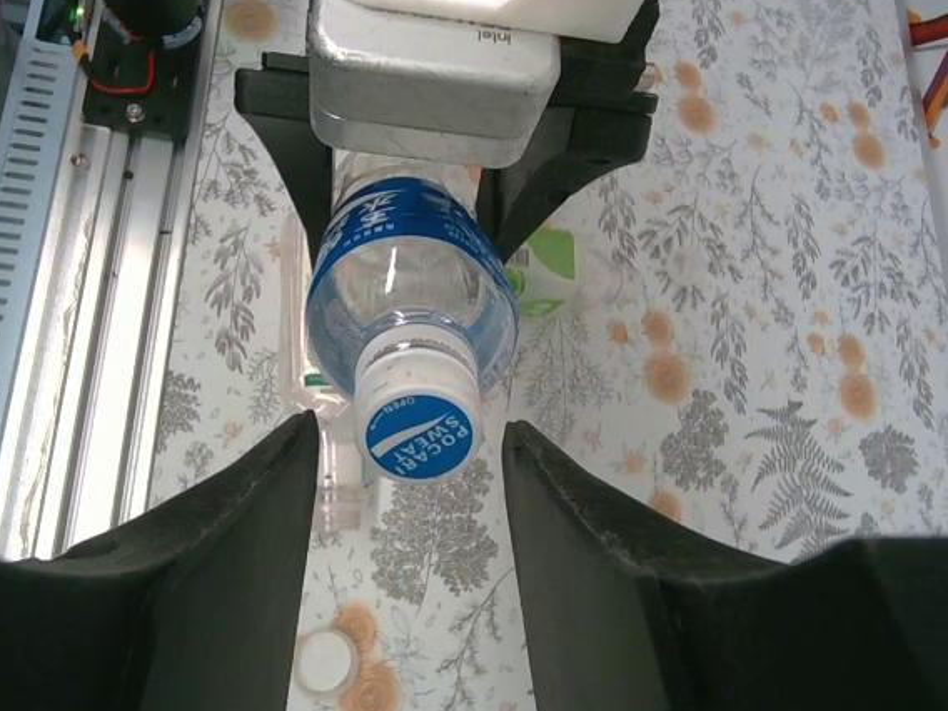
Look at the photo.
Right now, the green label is 340 mm from the gripper tips.
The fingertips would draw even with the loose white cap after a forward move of 32 mm.
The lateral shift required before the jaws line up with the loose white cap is 57 mm to the left.
